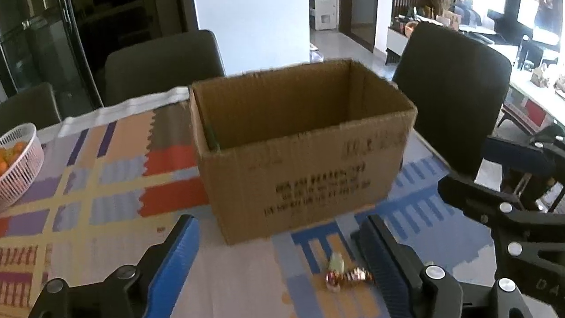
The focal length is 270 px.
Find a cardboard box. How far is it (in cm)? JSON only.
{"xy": [301, 145], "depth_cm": 23.9}
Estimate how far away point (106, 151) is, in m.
0.475
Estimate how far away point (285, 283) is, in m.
0.276
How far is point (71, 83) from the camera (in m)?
1.299
